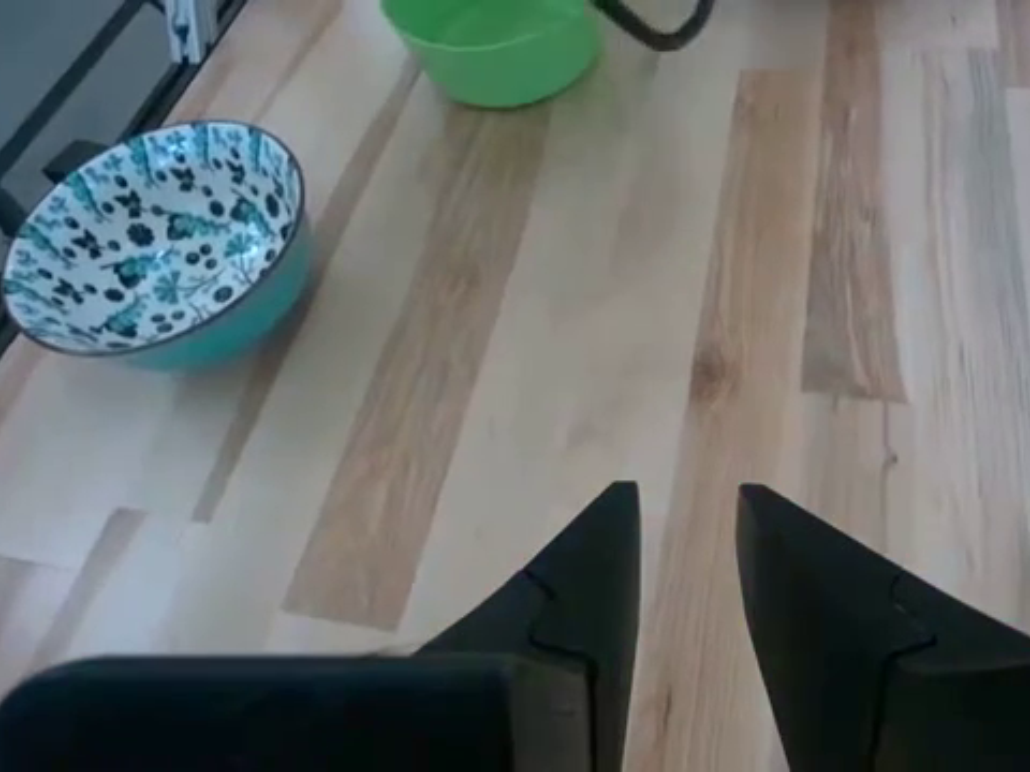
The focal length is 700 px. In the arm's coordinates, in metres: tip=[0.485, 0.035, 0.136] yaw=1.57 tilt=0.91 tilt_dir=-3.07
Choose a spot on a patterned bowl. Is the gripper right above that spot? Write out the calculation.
Patterned bowl: pixel (157, 254)
Where the gripper would land: (692, 669)
Gap right in the picture ≈ -0.236 m
Gap up in the picture ≈ 0.178 m
Picture right, in the arm's axes = (cos(yaw), sin(yaw)) = (cos(1.57), sin(1.57)) = (0.001, 1.000)
Picture up, in the arm's axes = (-sin(yaw), cos(yaw)) = (-1.000, 0.001)
Move = gap right × picture right + gap up × picture up = -0.236 × (0.001, 1.000) + 0.178 × (-1.000, 0.001) = (-0.178, -0.236) m
Goal = tip + move = (0.485, 0.035) + (-0.178, -0.236) = (0.307, -0.201) m
Distance to move = √((-0.178)² + (-0.236)²) = 0.296 m
Lined up (within 0.02 m)? 0.296 ≥ 0.02, so no
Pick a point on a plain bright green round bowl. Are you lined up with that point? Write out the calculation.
Plain bright green round bowl: pixel (505, 50)
Where the gripper would land: (692, 669)
Gap right in the picture ≈ -0.074 m
Gap up in the picture ≈ 0.267 m
Picture right, in the arm's axes = (cos(yaw), sin(yaw)) = (cos(1.57), sin(1.57)) = (0.001, 1.000)
Picture up, in the arm's axes = (-sin(yaw), cos(yaw)) = (-1.000, 0.001)
Move = gap right × picture right + gap up × picture up = -0.074 × (0.001, 1.000) + 0.267 × (-1.000, 0.001) = (-0.267, -0.074) m
Goal = tip + move = (0.485, 0.035) + (-0.267, -0.074) = (0.218, -0.039) m
Distance to move = √((-0.267)² + (-0.074)²) = 0.277 m
Lined up (within 0.02 m)? 0.277 ≥ 0.02, so no
